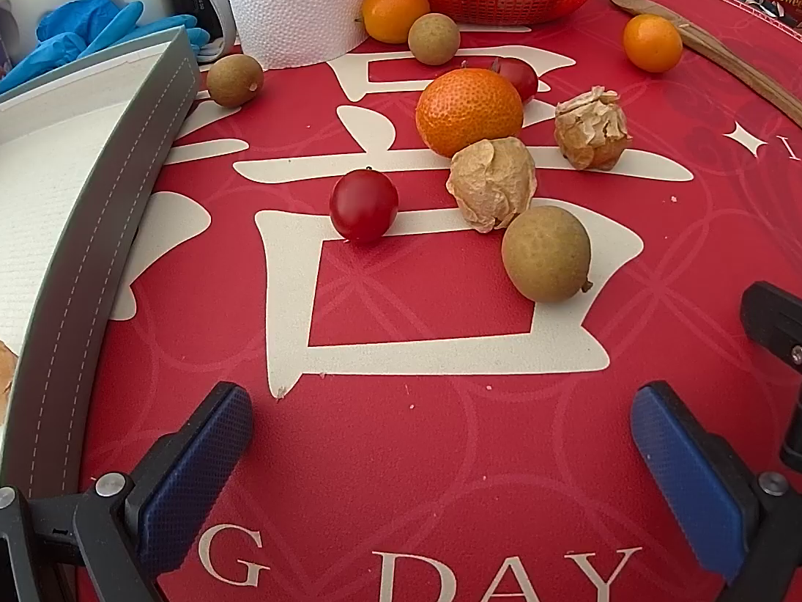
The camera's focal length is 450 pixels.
Sorting the brown round fruit at pixel (233, 78) and the cherry tomato at pixel (363, 204) by pixel x in ascending order, which comes first, the brown round fruit at pixel (233, 78) or the cherry tomato at pixel (363, 204)? The brown round fruit
Turn the picture a quarter turn clockwise: would the brown round fruit at pixel (233, 78) be below or above the mandarin at pixel (469, 104)? Above
